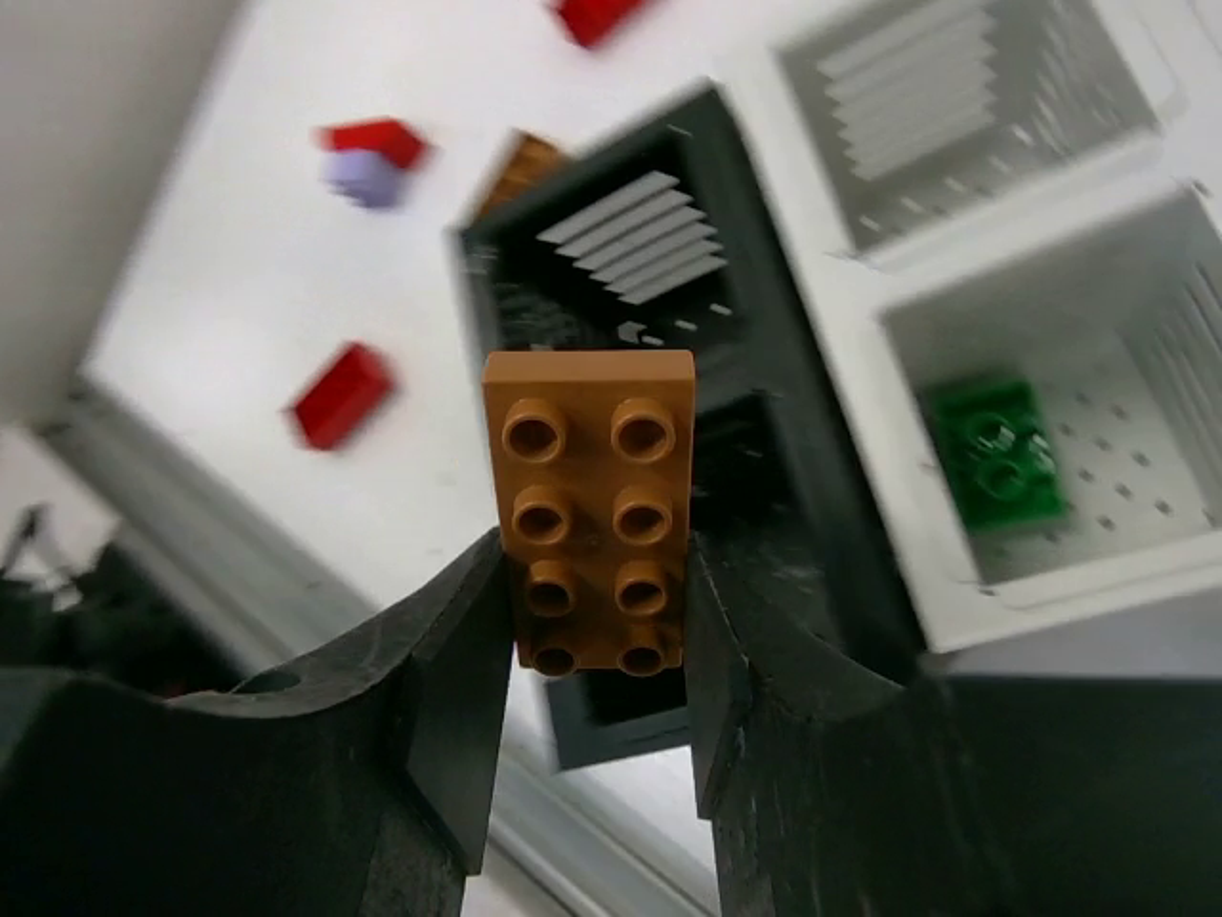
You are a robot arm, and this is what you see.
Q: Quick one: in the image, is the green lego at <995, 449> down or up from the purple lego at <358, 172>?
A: down
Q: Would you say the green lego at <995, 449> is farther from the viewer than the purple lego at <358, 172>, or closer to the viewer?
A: closer
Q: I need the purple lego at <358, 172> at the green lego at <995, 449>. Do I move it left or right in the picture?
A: right
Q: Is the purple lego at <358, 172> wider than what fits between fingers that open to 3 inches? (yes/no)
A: no
